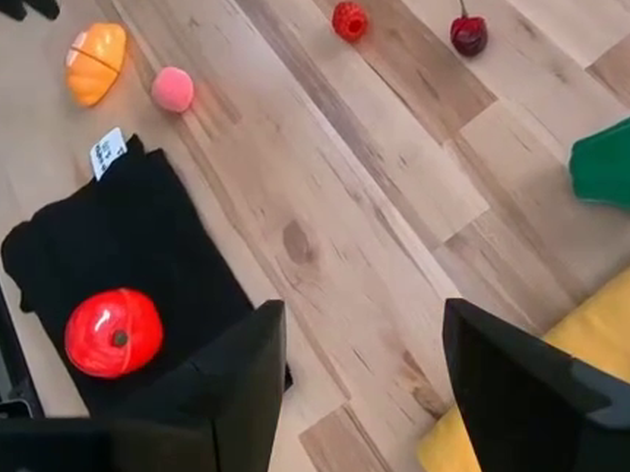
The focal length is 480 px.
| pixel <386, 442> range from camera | 271 mm |
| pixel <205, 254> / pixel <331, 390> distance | 127 mm |
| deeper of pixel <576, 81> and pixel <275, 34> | pixel <275, 34> |
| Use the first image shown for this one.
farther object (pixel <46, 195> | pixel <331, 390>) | pixel <46, 195> |
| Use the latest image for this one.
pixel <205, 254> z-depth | 335 mm |
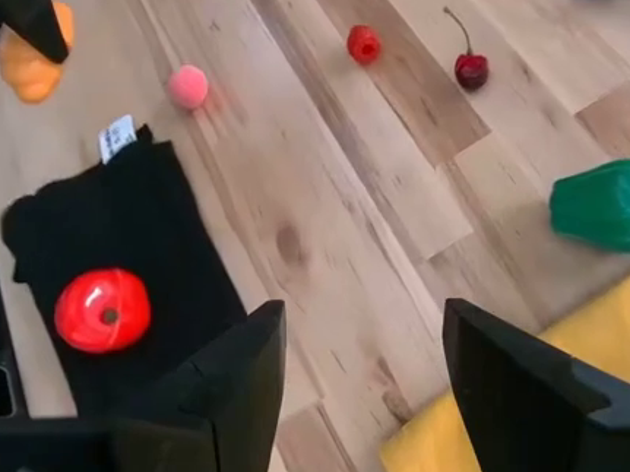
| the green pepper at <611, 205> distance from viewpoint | 233 mm |
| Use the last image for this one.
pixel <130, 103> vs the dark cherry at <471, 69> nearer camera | the dark cherry at <471, 69> |
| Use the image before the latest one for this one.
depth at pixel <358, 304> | 291 mm |
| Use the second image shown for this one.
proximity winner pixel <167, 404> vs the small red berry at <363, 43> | pixel <167, 404> |
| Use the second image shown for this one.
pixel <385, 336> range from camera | 294 mm |
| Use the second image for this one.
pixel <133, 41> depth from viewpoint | 436 mm |
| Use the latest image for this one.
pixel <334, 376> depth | 299 mm |
